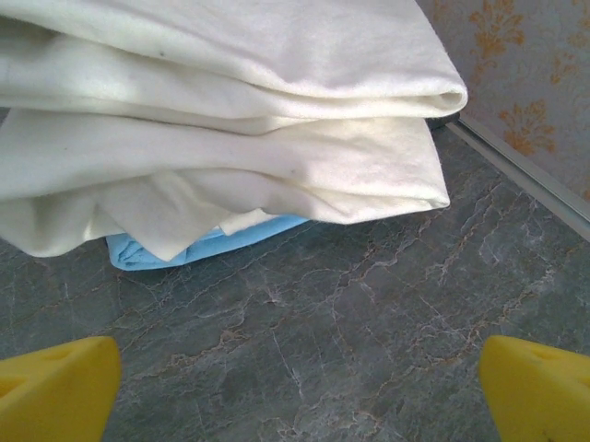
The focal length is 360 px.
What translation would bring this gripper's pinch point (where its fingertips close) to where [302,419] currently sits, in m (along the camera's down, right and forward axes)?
(0.044, 0.001, 0.048)

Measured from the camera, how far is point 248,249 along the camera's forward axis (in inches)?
7.69

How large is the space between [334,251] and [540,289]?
0.10 m

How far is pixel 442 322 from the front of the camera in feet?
0.55

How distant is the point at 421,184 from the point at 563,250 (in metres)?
0.09

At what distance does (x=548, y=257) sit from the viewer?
0.19 metres

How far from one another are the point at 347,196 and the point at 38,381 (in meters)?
0.12

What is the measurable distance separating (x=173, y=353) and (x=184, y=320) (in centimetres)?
1.5

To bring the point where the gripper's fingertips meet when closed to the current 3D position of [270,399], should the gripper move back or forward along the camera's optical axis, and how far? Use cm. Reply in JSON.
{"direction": "forward", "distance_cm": 5.3}

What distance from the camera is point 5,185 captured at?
12.6 cm

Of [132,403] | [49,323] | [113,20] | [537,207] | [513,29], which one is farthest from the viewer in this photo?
[513,29]

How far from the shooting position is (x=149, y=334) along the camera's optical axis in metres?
0.17

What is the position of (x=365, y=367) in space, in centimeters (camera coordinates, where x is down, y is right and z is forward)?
(6.4, 2.9, 15.4)

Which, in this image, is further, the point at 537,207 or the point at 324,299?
the point at 537,207

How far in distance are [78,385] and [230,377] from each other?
0.273 feet

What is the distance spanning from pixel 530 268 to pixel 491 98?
212mm

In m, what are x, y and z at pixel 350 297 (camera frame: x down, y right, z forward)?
(0.039, 0.025, 0.176)

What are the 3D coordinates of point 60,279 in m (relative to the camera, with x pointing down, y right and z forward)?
(0.032, -0.124, 0.186)

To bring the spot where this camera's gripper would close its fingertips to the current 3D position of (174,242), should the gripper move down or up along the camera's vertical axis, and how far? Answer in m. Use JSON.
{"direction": "up", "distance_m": 0.025}

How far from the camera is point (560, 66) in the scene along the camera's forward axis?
27.1cm

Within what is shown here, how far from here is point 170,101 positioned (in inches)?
5.40

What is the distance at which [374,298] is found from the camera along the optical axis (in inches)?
6.89

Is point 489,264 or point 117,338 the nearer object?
point 117,338

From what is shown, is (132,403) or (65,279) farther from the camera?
(65,279)

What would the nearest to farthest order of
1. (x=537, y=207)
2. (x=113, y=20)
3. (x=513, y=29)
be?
1. (x=113, y=20)
2. (x=537, y=207)
3. (x=513, y=29)

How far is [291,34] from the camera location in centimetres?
16.8

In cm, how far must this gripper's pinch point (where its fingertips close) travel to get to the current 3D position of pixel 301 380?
6.6
